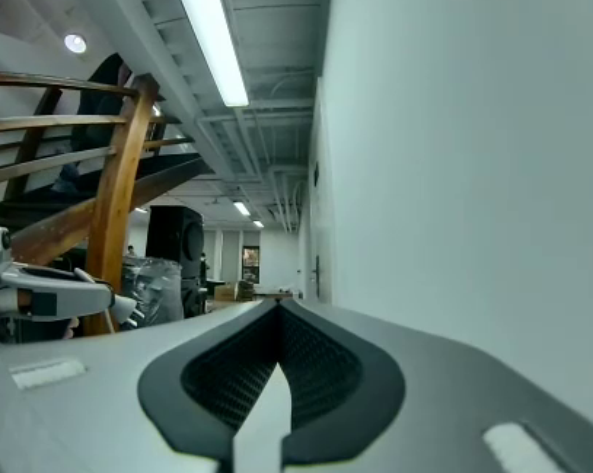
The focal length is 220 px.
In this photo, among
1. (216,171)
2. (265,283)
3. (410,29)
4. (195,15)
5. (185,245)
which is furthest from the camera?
(265,283)

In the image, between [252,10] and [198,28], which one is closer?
[198,28]

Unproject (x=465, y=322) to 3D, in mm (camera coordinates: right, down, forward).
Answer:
(191, 104, 219)

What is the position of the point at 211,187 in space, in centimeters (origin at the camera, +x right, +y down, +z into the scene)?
(-130.0, -73.6, 317.3)

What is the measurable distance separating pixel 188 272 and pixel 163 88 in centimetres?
197.0

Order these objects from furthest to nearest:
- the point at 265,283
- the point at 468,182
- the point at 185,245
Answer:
the point at 265,283 → the point at 185,245 → the point at 468,182

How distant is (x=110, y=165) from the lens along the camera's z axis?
995 mm

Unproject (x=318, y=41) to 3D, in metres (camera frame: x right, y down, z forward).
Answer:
(0.160, -1.225, 1.065)

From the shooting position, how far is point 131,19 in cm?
66.3

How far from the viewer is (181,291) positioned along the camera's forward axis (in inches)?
91.32

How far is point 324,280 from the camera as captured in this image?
4.816 feet

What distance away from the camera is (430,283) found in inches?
11.56

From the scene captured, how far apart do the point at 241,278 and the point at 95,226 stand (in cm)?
349.4

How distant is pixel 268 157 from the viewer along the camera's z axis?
2452mm

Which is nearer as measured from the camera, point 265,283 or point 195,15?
point 195,15

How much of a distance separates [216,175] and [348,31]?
284.4 centimetres

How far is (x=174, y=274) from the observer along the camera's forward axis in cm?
176.8

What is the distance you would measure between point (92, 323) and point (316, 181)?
1.747m

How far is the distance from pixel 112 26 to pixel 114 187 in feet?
3.181

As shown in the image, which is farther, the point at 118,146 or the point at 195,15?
the point at 118,146

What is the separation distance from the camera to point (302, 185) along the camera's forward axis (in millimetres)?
3132

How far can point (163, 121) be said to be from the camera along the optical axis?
1.446 m

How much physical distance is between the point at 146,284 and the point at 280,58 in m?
1.935
